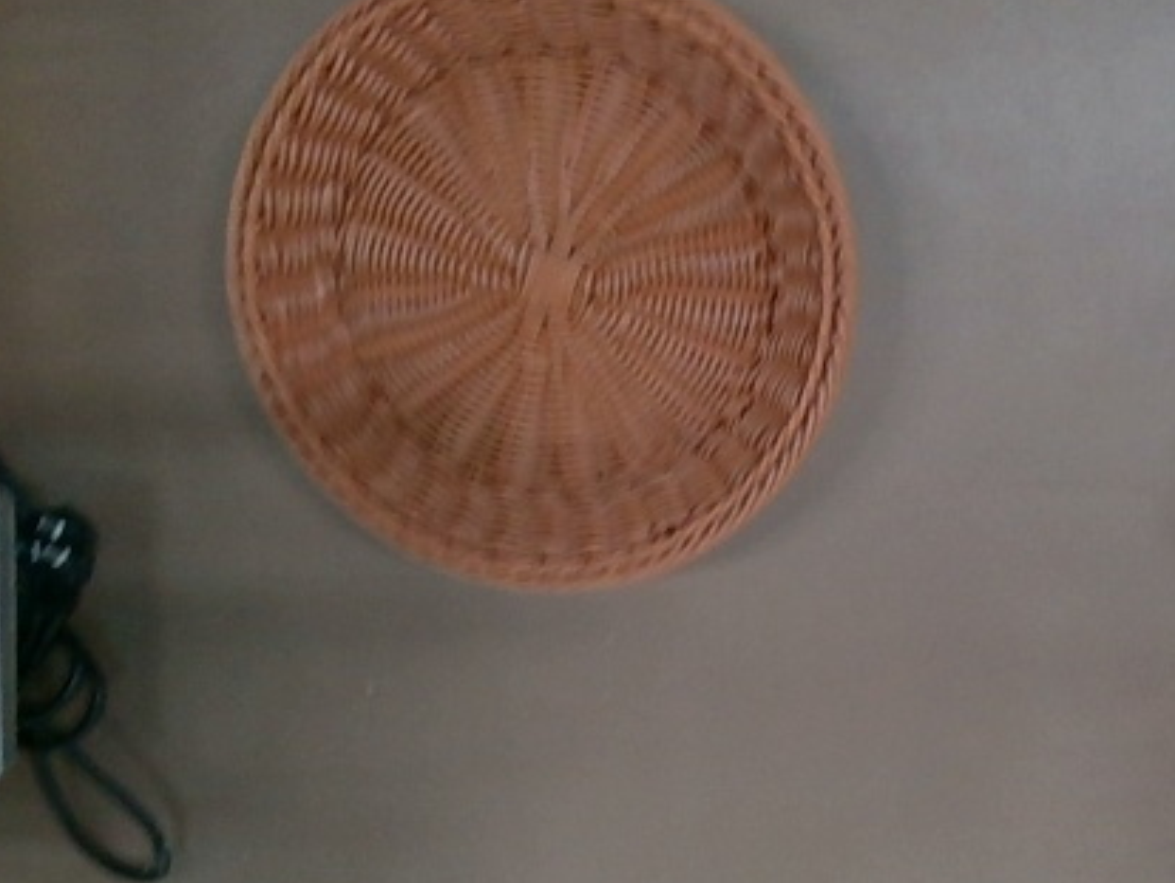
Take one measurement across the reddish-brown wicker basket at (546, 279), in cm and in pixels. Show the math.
Physical span ≈ 28.8 cm
Edge pixels: (231, 266), (852, 266)
Span in the image = 852 − 231 = 621 px
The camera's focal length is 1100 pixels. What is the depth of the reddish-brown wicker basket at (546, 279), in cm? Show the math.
Depth = focal length × physical span ÷ span in the image = 1100 × 28.8 ÷ 621 = 51.0 cm
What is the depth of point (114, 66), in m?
0.536
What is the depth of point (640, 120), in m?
0.532
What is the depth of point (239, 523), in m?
0.598
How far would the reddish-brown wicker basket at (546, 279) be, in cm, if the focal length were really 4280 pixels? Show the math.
Depth = focal length × physical span ÷ span in the image = 4280 × 28.8 ÷ 621 = 198.5 cm
